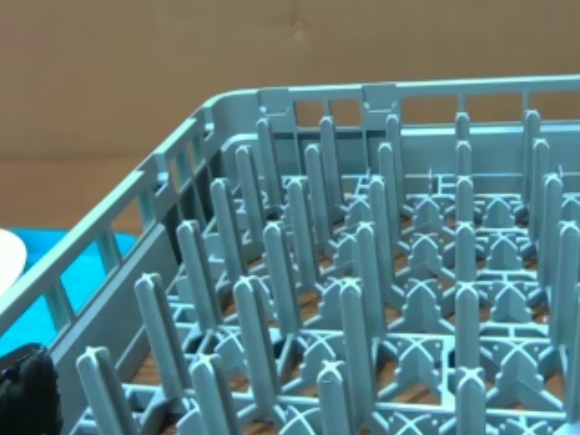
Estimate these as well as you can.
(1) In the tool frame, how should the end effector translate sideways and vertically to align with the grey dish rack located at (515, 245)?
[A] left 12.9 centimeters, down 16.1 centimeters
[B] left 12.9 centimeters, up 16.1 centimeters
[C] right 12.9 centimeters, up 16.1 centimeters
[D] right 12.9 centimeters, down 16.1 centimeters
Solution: D
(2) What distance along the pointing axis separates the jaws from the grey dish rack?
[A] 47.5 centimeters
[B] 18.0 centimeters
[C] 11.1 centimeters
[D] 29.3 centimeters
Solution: D
